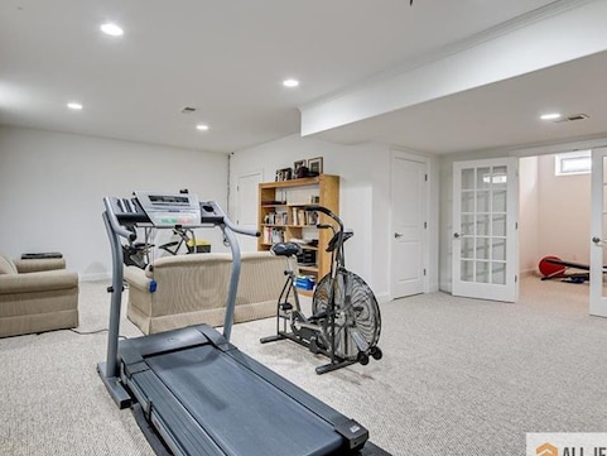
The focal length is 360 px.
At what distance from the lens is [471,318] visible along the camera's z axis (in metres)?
4.27

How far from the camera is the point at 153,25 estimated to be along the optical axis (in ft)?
8.61

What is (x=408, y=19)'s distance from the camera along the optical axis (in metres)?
2.59

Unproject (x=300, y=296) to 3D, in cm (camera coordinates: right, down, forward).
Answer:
(-5, 98, 530)

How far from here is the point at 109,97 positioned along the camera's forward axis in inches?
166

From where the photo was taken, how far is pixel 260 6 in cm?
240

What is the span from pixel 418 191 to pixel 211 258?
3.50 metres

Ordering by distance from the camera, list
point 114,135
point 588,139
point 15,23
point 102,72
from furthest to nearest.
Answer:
point 114,135 > point 588,139 > point 102,72 > point 15,23

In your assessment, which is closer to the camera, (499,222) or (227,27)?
(227,27)

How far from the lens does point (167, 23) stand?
8.51 ft

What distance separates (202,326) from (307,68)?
8.21 ft

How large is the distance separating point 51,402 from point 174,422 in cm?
98

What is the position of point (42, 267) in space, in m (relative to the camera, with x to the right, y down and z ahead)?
(-3.30, 0.49, 4.41)

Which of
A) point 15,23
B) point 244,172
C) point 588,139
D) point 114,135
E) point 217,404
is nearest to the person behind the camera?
point 217,404

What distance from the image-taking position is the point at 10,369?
2.52 meters

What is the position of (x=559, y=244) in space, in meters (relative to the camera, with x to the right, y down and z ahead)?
(5.19, 0.32, 7.71)

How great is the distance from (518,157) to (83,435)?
5.66m

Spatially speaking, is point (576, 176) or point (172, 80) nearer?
point (172, 80)

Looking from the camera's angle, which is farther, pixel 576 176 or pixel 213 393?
pixel 576 176

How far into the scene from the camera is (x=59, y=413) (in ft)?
6.59

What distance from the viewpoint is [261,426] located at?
68.8 inches

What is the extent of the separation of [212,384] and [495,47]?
3085 mm

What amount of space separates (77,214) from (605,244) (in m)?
7.71
